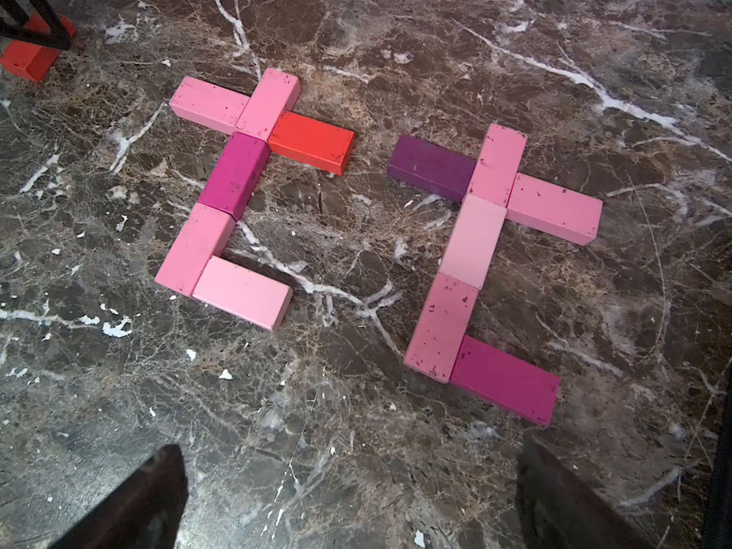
As shown by the wrist cam, the gripper reaches the light pink block located at (273, 98) in aim by moving up.
Along where the gripper points, the separation between its tips and the pale pink block located at (550, 208) is 7 in.
Centering the claw on the pale pink block located at (550, 208) means moving it 6 in right and 0 in up.
